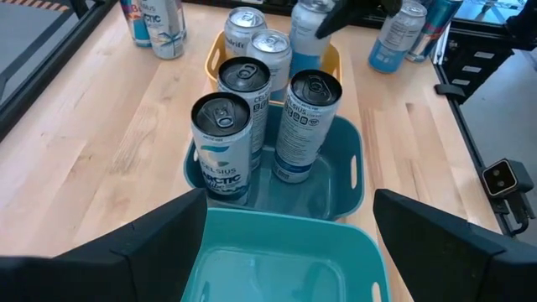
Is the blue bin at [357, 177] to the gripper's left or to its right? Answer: right
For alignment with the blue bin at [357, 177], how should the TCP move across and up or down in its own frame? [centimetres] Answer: right 9.3 and down 8.4
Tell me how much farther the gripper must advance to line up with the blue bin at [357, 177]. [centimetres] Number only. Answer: 20.3
